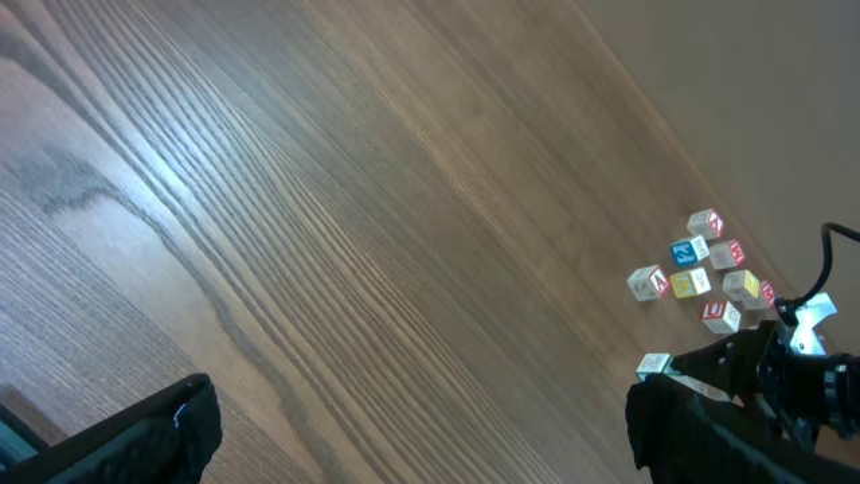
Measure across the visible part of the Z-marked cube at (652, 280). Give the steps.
Physical span ~ 3.9 cm
Opposite edges: (633, 291), (664, 275)
Span in the image = sqrt((664 - 633)**2 + (291 - 275)**2) = 35 px
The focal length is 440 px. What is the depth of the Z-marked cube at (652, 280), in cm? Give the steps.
Distance = focal length * physical span / span in the image = 440 * 3.9 / 35 = 49.0 cm
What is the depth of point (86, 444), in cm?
6.3
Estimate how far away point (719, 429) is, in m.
0.07
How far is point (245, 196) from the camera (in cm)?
34.3
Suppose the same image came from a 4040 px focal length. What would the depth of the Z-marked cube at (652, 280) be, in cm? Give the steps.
Distance = focal length * physical span / span in the image = 4040 * 3.9 / 35 = 450.2 cm
